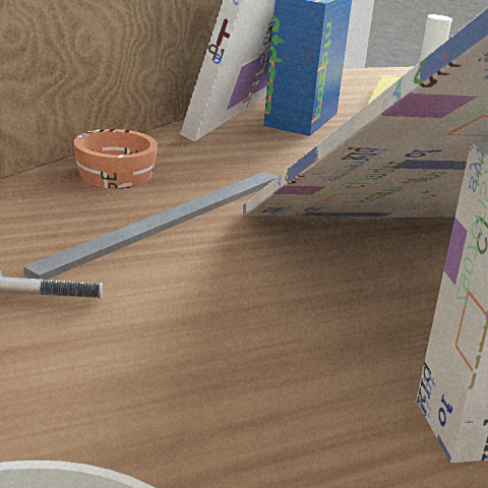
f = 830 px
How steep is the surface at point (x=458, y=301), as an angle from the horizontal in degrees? 90 degrees.
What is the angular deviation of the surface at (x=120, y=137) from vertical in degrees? 6 degrees.
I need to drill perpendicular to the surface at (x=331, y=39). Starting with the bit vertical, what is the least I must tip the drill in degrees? 90 degrees.
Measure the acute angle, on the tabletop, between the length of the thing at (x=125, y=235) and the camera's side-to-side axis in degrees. 51 degrees.
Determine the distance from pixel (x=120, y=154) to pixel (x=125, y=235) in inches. 4 in.
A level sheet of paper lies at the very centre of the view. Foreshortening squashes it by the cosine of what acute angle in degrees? 63 degrees.
